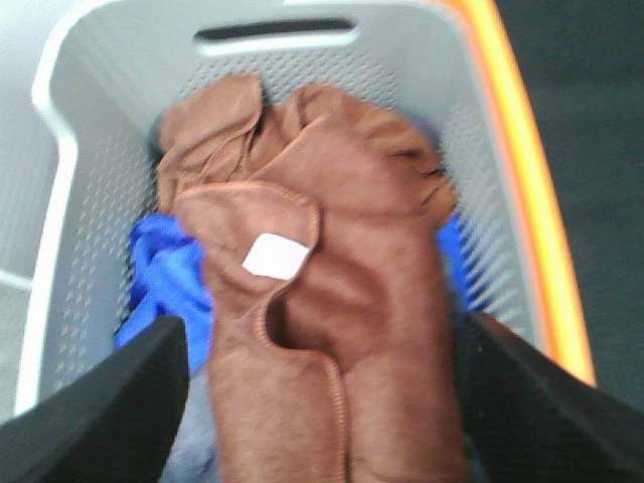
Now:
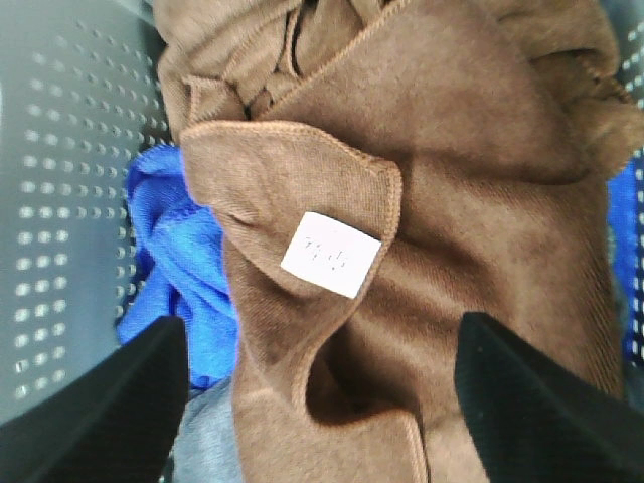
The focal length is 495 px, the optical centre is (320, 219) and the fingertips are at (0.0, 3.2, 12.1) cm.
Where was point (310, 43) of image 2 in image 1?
[259, 153]
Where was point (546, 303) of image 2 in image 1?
[406, 284]
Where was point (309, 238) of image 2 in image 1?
[261, 247]
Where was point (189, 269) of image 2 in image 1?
[177, 284]
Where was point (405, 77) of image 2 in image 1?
[317, 167]
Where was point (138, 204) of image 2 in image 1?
[139, 246]
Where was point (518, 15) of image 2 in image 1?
[377, 136]
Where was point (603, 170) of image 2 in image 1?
[434, 218]
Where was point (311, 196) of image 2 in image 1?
[262, 227]
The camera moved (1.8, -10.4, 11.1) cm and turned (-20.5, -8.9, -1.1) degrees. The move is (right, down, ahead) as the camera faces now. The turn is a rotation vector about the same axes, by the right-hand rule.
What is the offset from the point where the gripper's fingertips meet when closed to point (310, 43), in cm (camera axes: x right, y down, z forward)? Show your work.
Match in image 1: (259, 153)
Lens distortion: small
Corrected for the turn = (259, 153) rotated by (20.5, 8.9, 1.1) degrees = (338, -45)
Parallax in y = -45 - 43 = -88 px
Pixels from centre = -45 - 219 = -264 px
Depth = (focal length * move down - pixels from centre * move ahead) / parallax = (495 * (-10.4) - (-264) * 11.1) / (-88) = (-5148 - (-2930.4)) / (-88) = -2217.6 / (-88) = 25.2 cm
Right of the camera = (x - centre x) * depth / focal length = (310 - 320) * 25.2 / 495 = -0.5 cm
Down from the camera = (y - centre y) * depth / focal length = (43 - 219) * 25.2 / 495 = -9.0 cm
From the fingertips = (right, down, depth) - fingertips = (-0.5, -9.0, 25.2) - (0.0, 3.2, 12.1) = (-0.5, -12.2, 13.1) cm
Would closing now pinch that exact spot? no
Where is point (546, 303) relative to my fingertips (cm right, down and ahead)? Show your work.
Match in image 1: (406, 284)
Lens distortion: small
Corrected for the turn = (406, 284) rotated by (20.5, 8.9, 1.1) degrees = (492, 106)
Parallax in y = 106 - 303 = -197 px
Pixels from centre = 106 - 219 = -113 px
Depth = (focal length * move down - pixels from centre * move ahead) / parallax = (495 * (-10.4) - (-113) * 11.1) / (-197) = (-5148 - (-1254.3)) / (-197) = -3893.7 / (-197) = 19.8 cm
Right of the camera = (x - centre x) * depth / focal length = (546 - 320) * 19.8 / 495 = 9.0 cm
Down from the camera = (y - centre y) * depth / focal length = (303 - 219) * 19.8 / 495 = 3.4 cm
From the fingertips = (right, down, depth) - fingertips = (9.0, 3.4, 19.8) - (0.0, 3.2, 12.1) = (9.0, 0.2, 7.7) cm
Would closing now pinch that exact spot? no
